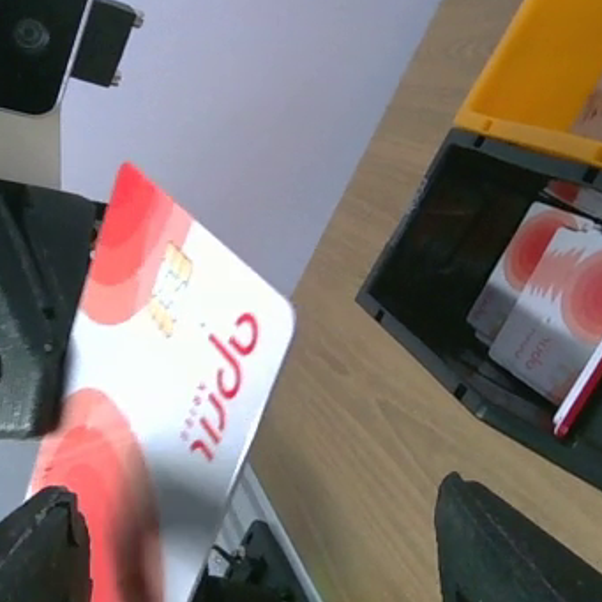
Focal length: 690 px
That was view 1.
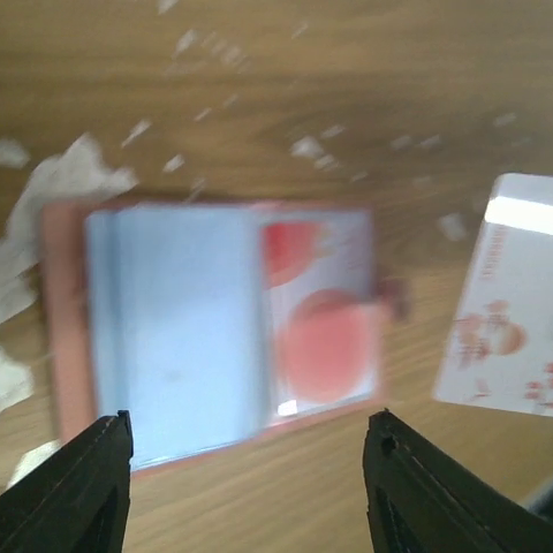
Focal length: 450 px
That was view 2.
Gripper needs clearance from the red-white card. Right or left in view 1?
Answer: right
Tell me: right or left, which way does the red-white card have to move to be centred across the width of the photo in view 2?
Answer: left
